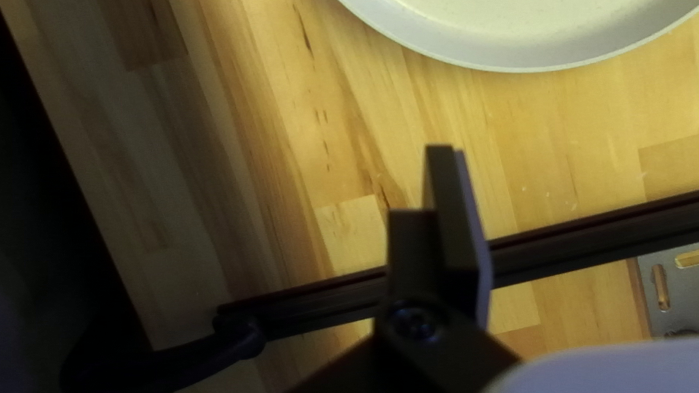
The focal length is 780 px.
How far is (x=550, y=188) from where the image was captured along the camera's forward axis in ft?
1.358

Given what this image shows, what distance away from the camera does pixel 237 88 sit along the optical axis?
0.401 meters

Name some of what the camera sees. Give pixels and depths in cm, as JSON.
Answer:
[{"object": "black rail", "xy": [627, 228], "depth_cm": 41.5}]

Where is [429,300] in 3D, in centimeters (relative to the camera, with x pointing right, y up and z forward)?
(1.1, -1.4, 10.7)

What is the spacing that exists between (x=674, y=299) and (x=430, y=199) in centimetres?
35.8

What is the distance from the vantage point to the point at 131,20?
39.0cm

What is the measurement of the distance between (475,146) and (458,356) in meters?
0.318

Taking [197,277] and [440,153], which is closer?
[440,153]

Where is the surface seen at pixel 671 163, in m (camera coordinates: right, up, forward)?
(0.169, 0.017, 0.405)

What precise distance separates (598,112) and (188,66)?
0.693 feet

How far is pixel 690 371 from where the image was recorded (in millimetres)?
75

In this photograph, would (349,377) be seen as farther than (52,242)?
No

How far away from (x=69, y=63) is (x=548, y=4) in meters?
0.242

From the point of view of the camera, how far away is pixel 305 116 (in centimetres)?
40.5

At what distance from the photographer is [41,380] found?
489mm

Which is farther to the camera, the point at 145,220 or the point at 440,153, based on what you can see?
the point at 145,220

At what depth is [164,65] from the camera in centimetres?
39.8

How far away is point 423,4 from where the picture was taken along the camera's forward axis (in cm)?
37.5
